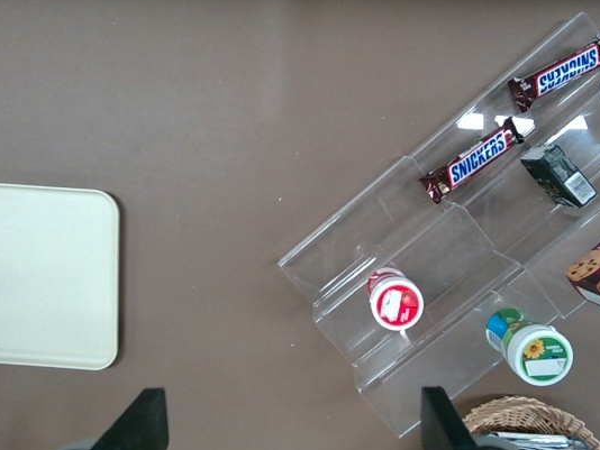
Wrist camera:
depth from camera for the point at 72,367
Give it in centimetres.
about 64.9 centimetres
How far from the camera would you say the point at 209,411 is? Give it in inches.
about 25.1 inches
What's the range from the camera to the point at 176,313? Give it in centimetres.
about 62.7 centimetres
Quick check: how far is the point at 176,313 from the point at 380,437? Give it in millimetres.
about 334 millimetres
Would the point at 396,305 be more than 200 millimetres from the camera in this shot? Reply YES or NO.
YES
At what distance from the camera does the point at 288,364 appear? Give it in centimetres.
about 61.8 centimetres
